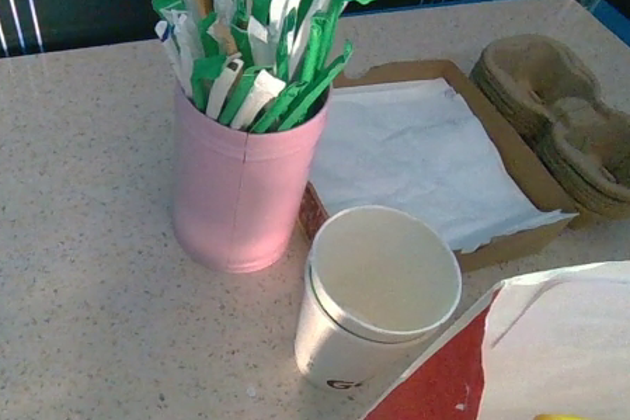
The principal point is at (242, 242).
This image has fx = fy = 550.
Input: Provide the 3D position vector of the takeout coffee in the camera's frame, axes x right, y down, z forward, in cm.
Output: (9.5, 3.6, 38.5)
